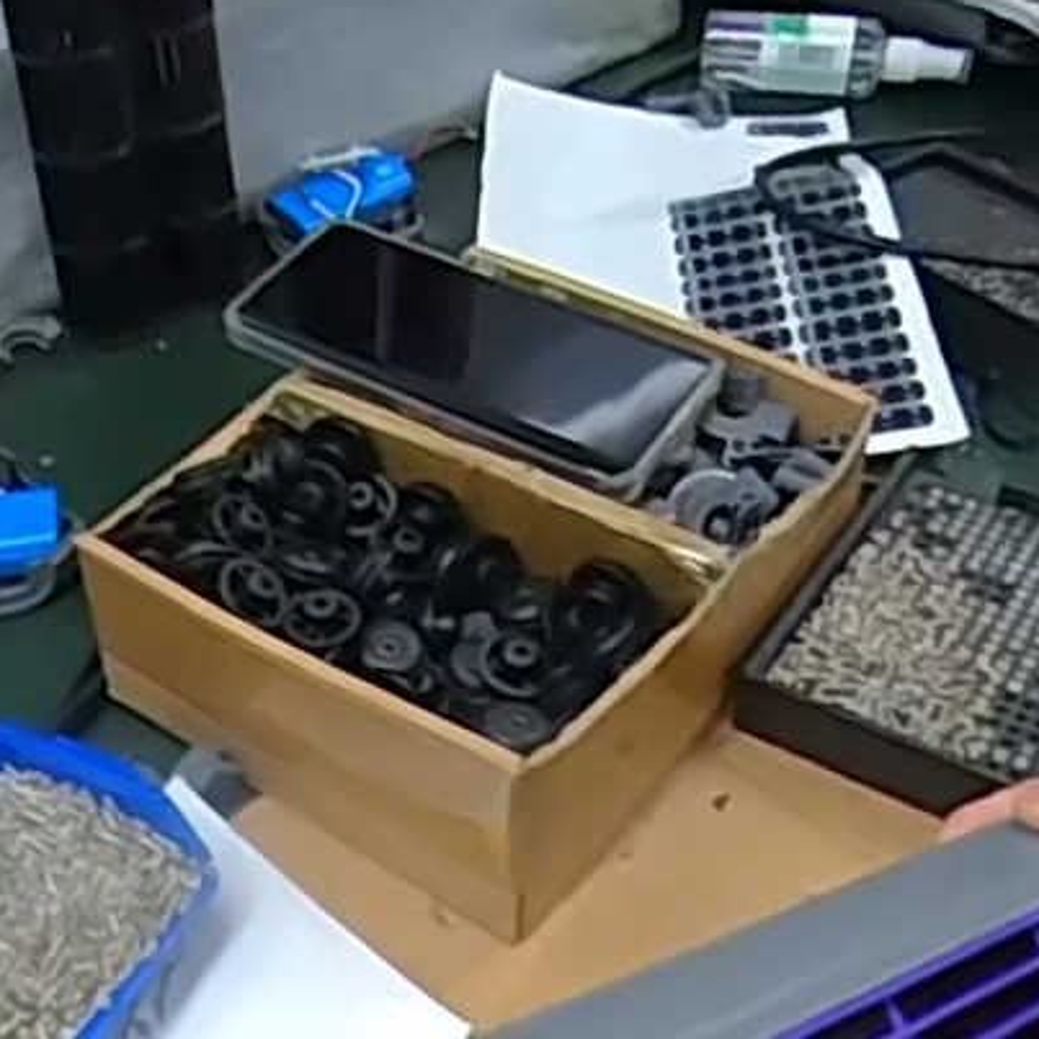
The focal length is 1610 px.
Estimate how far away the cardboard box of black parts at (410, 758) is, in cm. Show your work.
Edge pixels: (609, 290), (282, 806)
True size ≈ 19.6 cm
Size in pixels = √((609 - 282)² + (806 - 290)²) = 611 px
Distance = focal length · true size / size in pixels = 1610 · 19.6 / 611 = 51.6 cm
